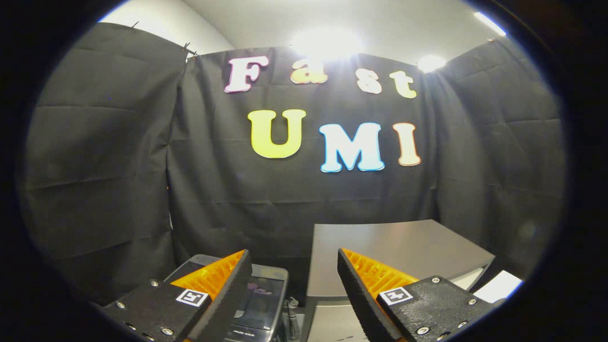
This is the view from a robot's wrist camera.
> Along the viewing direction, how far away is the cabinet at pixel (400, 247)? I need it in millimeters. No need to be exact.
331 mm or so.
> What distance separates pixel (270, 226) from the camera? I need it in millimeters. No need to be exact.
Its depth is about 996 mm.
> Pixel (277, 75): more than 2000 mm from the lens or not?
no
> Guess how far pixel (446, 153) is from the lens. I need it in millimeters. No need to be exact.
I'd say 891 mm.
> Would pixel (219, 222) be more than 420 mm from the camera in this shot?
yes
